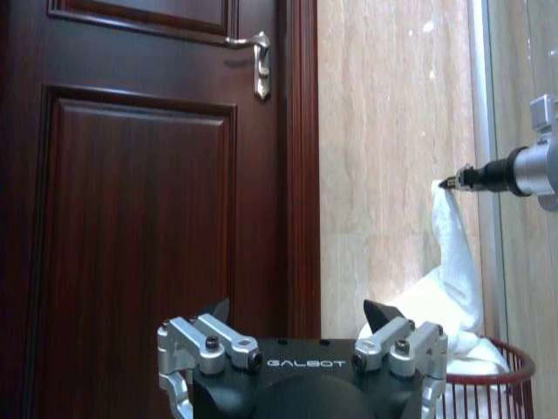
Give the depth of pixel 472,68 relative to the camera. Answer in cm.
84.2 centimeters.
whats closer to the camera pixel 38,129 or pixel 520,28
Pixel 38,129.
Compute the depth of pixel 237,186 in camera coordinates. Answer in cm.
72.5 centimeters.
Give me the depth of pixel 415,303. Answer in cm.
64.2 centimeters.
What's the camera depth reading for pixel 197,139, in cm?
70.9 centimeters.
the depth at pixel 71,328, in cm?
60.5 centimeters.
